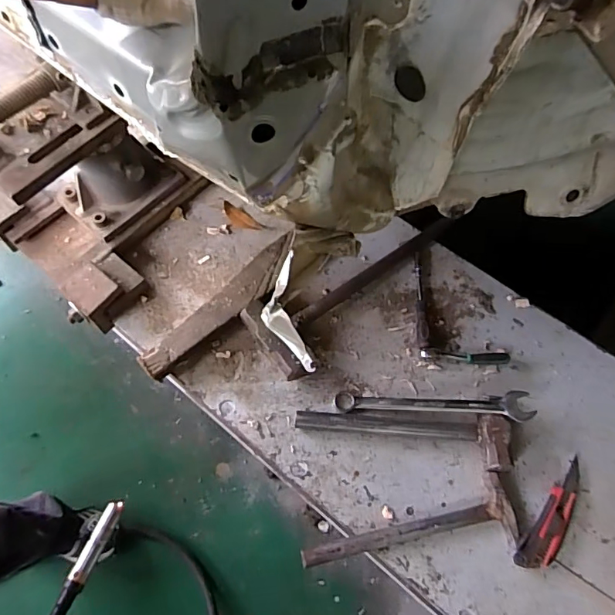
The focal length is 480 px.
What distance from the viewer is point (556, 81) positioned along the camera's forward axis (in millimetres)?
395

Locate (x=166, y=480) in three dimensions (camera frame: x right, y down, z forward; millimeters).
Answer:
(-349, 428, 1190)

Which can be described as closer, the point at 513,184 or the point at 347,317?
the point at 513,184

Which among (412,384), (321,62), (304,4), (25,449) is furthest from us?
(25,449)

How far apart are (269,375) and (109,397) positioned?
71.1 cm

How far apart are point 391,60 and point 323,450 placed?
54.3 cm

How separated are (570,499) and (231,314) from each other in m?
0.58

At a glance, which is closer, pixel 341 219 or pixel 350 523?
pixel 341 219

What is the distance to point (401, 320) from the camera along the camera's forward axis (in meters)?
0.82

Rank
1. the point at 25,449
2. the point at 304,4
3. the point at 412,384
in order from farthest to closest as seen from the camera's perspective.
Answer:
the point at 25,449, the point at 412,384, the point at 304,4

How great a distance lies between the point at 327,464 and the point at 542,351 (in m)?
0.41

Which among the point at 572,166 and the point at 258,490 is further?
the point at 258,490

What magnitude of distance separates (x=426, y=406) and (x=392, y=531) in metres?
0.18

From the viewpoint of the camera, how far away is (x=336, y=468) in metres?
0.72

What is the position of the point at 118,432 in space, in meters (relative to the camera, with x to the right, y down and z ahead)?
(-0.491, 0.324, 1.249)

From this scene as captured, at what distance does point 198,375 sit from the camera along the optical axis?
776 mm

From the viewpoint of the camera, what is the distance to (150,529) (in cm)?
114.6

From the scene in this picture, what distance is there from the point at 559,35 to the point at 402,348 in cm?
52.6

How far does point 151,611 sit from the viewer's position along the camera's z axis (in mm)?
1074

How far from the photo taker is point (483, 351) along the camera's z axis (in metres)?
0.80

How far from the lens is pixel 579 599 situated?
646mm

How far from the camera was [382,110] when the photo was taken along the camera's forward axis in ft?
1.35

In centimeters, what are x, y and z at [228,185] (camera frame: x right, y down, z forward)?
(-7.9, -12.2, 47.7)
